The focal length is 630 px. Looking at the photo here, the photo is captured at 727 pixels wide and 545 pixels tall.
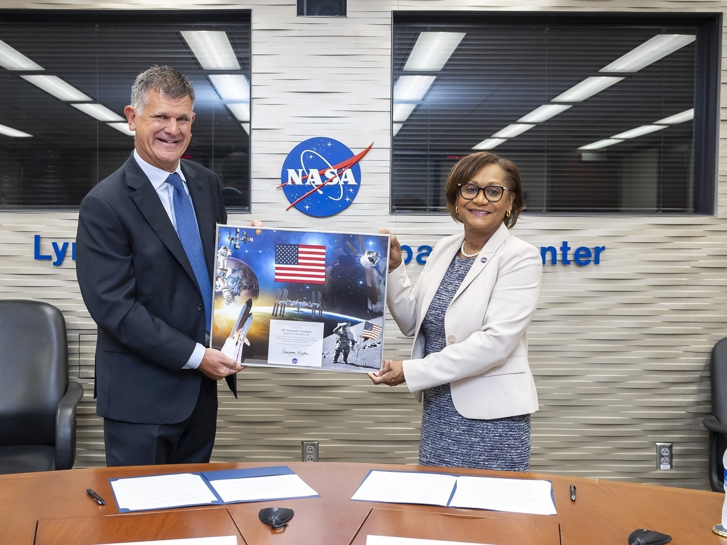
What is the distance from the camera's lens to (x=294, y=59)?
3.54 metres

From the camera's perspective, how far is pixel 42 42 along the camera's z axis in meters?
3.61

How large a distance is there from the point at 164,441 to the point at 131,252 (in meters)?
0.70

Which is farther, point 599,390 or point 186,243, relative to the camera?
point 599,390

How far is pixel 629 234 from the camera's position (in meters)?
3.75

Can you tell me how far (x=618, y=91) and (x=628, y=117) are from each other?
167 mm

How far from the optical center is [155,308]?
225 centimetres

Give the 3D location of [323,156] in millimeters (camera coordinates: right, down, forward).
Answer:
(-230, -657, 3575)

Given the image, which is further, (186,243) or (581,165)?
(581,165)

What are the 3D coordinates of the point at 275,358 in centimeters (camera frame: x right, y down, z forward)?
(-34, 33, 241)

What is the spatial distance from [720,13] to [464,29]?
143cm

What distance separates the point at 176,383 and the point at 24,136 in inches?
88.4

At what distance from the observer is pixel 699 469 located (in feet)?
12.6

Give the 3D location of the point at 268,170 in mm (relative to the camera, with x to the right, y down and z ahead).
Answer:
(-545, -584, 3577)

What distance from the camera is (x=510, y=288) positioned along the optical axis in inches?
91.7

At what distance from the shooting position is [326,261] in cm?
245

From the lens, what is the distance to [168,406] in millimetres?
2235

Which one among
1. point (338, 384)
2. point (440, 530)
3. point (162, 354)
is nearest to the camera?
point (440, 530)

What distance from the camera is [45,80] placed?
3627 mm

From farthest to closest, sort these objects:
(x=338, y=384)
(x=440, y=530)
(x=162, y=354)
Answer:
(x=338, y=384) > (x=162, y=354) > (x=440, y=530)

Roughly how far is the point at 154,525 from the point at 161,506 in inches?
4.2

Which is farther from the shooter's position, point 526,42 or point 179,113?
point 526,42

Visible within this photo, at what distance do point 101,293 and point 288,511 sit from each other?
3.38ft
